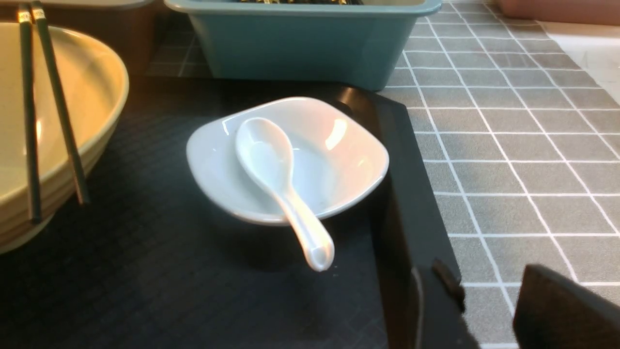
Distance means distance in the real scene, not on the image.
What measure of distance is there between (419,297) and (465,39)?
0.506 meters

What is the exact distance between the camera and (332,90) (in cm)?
41.0

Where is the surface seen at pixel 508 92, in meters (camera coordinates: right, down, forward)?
(0.190, -0.090, 0.443)

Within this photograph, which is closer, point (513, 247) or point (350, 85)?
point (513, 247)

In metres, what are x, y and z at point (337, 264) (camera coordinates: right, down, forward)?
(0.011, 0.051, 0.274)

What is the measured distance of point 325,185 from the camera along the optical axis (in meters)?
0.312

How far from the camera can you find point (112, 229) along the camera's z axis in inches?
11.27

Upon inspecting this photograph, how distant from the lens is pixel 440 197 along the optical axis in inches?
12.84

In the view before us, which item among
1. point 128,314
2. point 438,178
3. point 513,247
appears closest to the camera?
point 128,314

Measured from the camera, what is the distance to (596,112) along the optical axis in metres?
0.421

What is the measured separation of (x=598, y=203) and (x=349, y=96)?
217mm

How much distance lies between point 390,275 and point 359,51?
0.707 ft

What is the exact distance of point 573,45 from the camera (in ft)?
1.750

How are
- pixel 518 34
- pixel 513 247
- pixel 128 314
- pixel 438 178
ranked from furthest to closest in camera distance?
pixel 518 34, pixel 438 178, pixel 513 247, pixel 128 314

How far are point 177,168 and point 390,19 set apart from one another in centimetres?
20.8

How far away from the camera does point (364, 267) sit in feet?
0.894

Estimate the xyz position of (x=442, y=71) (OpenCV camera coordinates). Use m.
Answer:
(0.132, -0.118, 0.471)

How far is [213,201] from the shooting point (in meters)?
0.271

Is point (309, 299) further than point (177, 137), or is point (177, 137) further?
point (177, 137)

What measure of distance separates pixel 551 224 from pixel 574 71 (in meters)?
0.257

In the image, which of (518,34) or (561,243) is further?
(518,34)

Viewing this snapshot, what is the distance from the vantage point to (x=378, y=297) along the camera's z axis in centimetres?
25.8

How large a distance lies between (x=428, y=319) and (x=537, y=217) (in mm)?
265
